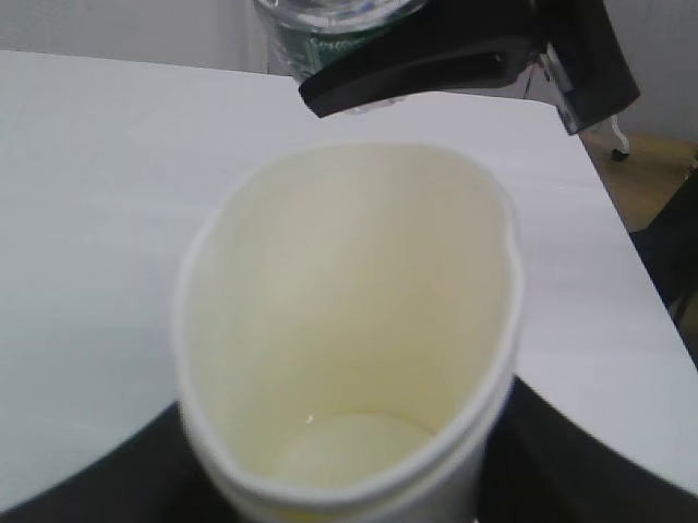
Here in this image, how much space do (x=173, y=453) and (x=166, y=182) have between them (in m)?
0.28

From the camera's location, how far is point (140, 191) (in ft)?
1.07

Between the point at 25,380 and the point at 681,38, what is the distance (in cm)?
180.3

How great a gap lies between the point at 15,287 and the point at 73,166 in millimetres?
112

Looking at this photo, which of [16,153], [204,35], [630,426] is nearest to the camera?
[630,426]

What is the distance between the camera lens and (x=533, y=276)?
0.28m

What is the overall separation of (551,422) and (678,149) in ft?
6.48

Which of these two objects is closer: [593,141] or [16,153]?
[16,153]

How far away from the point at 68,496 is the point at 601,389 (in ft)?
0.72

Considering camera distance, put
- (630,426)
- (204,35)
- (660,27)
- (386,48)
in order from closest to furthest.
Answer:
(386,48) < (630,426) < (204,35) < (660,27)

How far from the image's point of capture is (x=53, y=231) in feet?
0.96

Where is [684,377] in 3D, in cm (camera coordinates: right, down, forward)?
(14.7, 5.9, 23.8)

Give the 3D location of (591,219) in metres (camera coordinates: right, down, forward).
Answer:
(0.149, -0.015, 0.331)

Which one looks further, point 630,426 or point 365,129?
point 365,129

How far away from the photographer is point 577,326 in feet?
0.85

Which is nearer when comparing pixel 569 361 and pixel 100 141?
pixel 569 361

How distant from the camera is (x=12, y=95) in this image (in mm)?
418

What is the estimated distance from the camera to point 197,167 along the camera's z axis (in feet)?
1.16

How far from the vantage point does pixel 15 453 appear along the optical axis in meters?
0.19

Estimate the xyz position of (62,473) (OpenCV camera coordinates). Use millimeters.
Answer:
(-100, 80, 188)

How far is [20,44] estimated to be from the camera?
23.98 inches

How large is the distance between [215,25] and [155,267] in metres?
0.97

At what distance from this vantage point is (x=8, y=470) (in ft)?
0.61
